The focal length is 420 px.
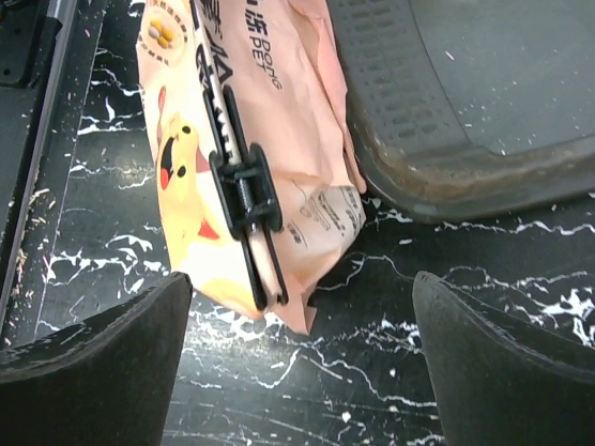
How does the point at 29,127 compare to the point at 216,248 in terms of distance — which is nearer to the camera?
the point at 216,248

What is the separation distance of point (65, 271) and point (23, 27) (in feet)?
0.74

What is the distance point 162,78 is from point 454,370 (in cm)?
24.0

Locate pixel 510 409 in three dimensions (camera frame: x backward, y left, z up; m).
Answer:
(-0.079, -0.042, -0.036)

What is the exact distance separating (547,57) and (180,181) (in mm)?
316

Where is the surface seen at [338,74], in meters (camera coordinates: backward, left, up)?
(-0.258, -0.025, 0.091)

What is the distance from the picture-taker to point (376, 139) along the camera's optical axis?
0.869 feet

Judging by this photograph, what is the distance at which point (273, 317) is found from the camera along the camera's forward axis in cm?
33.2

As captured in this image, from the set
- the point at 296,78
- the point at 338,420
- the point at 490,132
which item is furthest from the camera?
the point at 490,132

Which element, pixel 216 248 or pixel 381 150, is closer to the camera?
pixel 216 248

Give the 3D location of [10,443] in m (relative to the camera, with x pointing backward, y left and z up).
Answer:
(-0.061, 0.042, -0.032)

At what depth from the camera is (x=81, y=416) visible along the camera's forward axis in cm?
7.8

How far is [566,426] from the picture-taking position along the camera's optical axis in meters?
0.06

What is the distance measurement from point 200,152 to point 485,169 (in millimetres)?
166

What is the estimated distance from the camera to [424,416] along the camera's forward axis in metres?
0.31

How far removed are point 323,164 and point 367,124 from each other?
2.12 inches

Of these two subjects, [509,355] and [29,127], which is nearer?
[509,355]

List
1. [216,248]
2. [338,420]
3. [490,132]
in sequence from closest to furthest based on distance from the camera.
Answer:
1. [216,248]
2. [338,420]
3. [490,132]

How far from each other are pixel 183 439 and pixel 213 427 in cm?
2.5

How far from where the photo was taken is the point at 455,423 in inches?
4.27

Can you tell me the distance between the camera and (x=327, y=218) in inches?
9.40

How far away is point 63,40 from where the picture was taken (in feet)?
1.30

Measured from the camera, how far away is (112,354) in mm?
91
